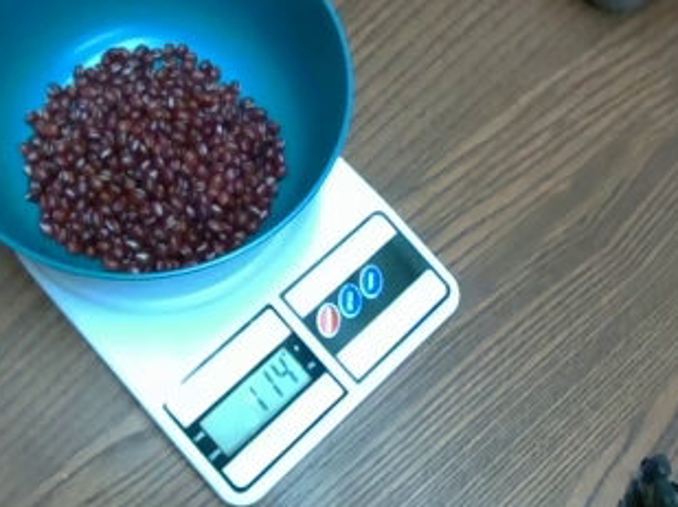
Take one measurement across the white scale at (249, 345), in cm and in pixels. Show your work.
True span ≈ 15.1 cm
Opposite edges: (129, 390), (365, 183)
Span in pixels = √((365 − 129)² + (390 − 183)²) = 314 px
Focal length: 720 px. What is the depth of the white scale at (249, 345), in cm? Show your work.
Distance from the camera = focal length × true span ÷ span in pixels = 720 × 15.1 ÷ 314 = 34.6 cm
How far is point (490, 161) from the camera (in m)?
0.393
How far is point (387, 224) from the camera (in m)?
0.354
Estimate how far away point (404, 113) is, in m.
0.398
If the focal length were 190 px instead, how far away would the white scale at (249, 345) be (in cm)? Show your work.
Distance from the camera = focal length × true span ÷ span in pixels = 190 × 15.1 ÷ 314 = 9.1 cm
